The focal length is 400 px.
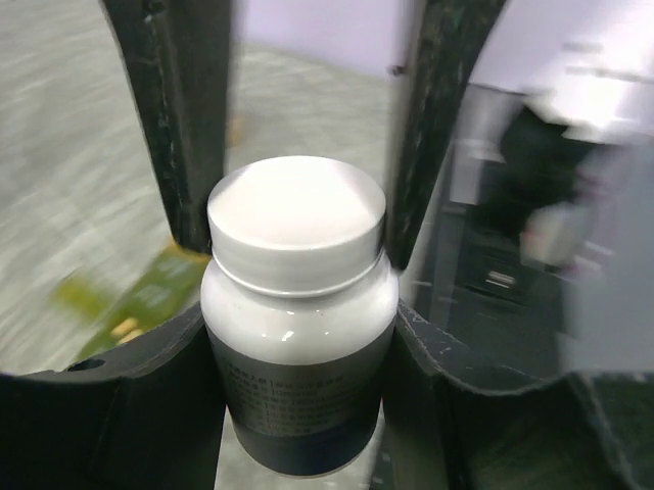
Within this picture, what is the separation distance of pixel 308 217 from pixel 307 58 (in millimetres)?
603

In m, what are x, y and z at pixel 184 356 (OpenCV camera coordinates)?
(-0.031, 0.024, 0.089)

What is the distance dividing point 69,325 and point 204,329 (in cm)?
28.6

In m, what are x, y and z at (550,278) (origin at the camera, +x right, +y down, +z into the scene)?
(0.233, 0.032, 0.411)

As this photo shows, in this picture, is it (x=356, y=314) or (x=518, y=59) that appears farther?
(x=518, y=59)

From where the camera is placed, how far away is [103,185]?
0.41m

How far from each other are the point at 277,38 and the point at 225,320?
676 millimetres

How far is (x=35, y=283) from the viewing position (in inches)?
13.39

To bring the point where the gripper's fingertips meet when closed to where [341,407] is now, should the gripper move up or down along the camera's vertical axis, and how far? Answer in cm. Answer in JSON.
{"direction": "down", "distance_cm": 2.2}

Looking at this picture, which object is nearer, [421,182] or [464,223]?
[421,182]

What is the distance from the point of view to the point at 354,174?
0.10 metres

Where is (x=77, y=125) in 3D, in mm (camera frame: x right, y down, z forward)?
(-289, -143, 460)

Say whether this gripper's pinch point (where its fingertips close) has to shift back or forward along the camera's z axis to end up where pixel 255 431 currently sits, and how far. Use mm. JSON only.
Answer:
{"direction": "back", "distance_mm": 43}

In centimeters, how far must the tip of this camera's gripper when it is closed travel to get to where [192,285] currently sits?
21.8

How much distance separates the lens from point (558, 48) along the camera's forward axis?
55.2cm

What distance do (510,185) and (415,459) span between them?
1.141 ft

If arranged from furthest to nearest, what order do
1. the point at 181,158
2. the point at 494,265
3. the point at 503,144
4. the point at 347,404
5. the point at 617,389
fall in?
the point at 494,265 > the point at 503,144 > the point at 347,404 > the point at 181,158 > the point at 617,389

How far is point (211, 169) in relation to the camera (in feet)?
0.28

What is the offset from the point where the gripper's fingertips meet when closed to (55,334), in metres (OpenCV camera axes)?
(-0.210, 0.052, 0.168)

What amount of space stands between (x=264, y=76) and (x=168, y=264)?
349mm

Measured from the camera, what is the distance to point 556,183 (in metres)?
0.34

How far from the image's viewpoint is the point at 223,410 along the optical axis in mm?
123

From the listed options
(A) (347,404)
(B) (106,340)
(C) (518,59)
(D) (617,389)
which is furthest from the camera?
(C) (518,59)

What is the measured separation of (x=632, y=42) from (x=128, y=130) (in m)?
0.48

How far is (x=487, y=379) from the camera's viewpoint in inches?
2.68

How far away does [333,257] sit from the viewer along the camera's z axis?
7.8 cm

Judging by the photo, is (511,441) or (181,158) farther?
(181,158)
